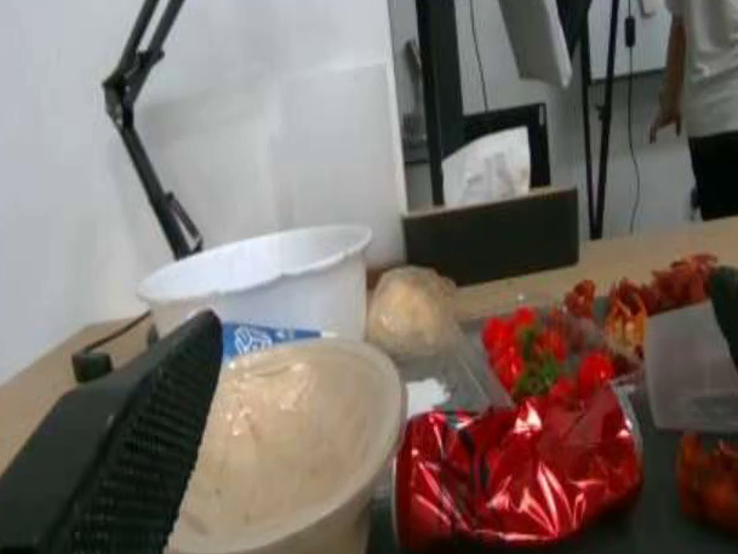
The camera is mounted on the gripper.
- The red foil wrapper located at (519, 477), length end to end?
- around 13 centimeters
- Estimate the distance between the camera and the red foil wrapper located at (519, 477).
- Approximately 32 centimeters.
